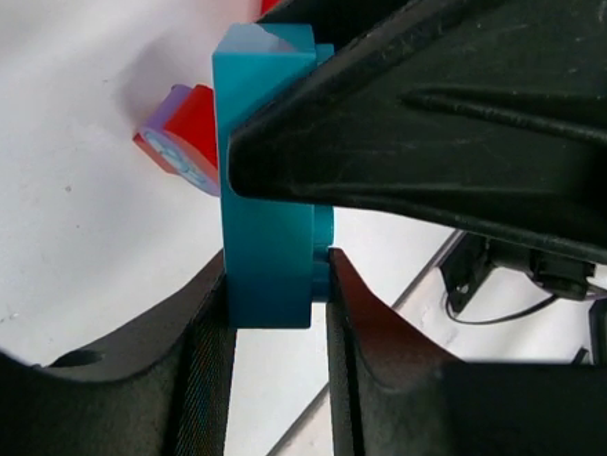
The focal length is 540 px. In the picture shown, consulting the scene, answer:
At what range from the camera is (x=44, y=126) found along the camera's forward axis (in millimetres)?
286

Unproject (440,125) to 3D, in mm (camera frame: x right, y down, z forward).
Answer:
(24, -18, 95)

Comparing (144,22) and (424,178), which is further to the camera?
(144,22)

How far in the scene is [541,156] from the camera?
10.0 centimetres

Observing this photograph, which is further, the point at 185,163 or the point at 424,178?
the point at 185,163

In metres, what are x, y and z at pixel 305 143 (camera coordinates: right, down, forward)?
(0.000, -0.015, 0.097)

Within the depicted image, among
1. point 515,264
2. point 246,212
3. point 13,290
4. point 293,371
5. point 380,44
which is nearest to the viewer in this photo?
point 380,44

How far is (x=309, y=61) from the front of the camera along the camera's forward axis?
100 mm

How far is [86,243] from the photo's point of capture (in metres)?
0.32

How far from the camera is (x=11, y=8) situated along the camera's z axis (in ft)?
0.86

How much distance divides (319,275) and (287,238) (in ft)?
0.05

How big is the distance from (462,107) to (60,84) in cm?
25.9

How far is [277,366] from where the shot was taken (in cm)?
44.8

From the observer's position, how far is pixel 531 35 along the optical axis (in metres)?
0.08

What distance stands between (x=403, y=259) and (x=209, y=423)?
45.8cm

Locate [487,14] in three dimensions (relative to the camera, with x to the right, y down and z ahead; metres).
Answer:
(0.029, -0.033, 0.082)

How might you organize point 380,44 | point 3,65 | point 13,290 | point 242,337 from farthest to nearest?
point 242,337 > point 13,290 > point 3,65 > point 380,44

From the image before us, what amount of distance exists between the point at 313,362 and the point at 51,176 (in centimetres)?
27.5

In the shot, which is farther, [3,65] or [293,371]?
[293,371]

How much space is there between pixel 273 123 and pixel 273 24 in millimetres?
41

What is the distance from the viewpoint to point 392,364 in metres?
0.08

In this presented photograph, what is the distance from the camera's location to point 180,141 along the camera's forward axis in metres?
0.27
